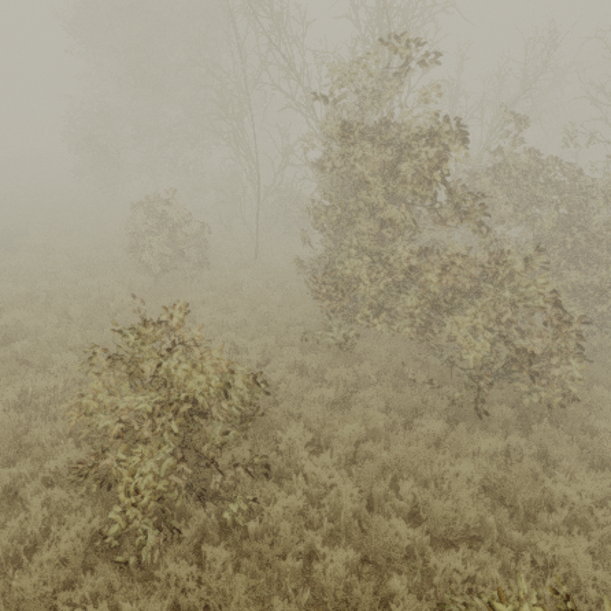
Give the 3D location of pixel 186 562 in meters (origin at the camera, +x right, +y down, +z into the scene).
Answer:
(-1.28, 2.67, 4.86)

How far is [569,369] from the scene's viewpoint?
26.8 feet

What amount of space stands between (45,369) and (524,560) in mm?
7945

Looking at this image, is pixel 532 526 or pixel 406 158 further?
pixel 406 158

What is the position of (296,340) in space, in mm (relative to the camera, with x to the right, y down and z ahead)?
(-259, 782, 10707)

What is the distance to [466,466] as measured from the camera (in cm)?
687

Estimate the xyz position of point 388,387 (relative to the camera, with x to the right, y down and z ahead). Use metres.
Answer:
(1.63, 1.59, 9.40)

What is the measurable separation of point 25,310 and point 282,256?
34.1 ft

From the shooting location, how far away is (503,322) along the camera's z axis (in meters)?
7.78

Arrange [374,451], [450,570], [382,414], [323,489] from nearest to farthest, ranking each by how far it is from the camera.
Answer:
1. [450,570]
2. [323,489]
3. [374,451]
4. [382,414]

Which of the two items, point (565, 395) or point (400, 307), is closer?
point (400, 307)

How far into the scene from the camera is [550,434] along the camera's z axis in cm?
840

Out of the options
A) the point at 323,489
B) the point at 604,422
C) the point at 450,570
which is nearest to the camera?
the point at 450,570

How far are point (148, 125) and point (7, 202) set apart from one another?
9523 millimetres

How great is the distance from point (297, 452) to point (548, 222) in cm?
805

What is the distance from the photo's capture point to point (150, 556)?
475 cm

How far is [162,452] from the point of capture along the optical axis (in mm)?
5082

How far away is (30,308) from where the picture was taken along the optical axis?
1014 centimetres

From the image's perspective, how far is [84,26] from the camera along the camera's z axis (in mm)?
24063

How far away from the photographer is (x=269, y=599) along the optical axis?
5.19 meters

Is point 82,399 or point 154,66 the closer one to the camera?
point 82,399

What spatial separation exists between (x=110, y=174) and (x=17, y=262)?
36.8 ft

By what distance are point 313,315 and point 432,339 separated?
3.96 m
